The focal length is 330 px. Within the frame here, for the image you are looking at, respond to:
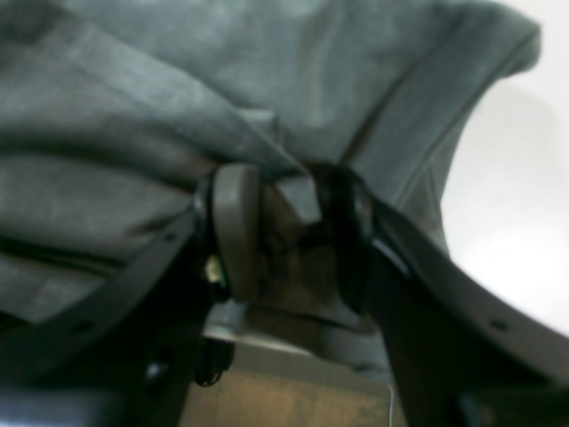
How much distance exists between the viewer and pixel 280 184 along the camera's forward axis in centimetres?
10.2

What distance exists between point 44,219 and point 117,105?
4.2 cm

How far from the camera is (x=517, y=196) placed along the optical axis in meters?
0.10

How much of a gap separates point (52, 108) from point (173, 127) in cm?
3.7

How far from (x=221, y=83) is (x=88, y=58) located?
0.04 metres

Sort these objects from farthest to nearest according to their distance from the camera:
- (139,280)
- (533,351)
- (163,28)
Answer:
1. (163,28)
2. (139,280)
3. (533,351)

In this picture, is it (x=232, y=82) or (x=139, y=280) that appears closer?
(x=139, y=280)

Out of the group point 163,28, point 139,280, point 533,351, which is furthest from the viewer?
point 163,28

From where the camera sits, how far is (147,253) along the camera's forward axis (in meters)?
0.08

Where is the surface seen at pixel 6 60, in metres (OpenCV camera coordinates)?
(-0.087, -0.048, 0.103)

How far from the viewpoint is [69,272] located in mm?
108

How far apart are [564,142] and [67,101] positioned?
15.5 cm

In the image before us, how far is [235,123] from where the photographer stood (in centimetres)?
9.9

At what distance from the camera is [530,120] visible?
0.10m

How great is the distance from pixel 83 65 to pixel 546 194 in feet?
0.50

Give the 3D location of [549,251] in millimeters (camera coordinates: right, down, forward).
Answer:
(88, 13, 104)

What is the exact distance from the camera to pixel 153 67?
0.10 metres

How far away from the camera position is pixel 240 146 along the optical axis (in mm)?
101

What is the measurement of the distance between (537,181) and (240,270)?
0.10m

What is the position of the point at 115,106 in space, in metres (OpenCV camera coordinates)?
(-0.052, -0.033, 0.101)

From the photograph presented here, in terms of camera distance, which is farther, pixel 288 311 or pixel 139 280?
pixel 288 311

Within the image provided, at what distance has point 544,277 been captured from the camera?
0.10 metres

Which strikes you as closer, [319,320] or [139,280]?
[139,280]
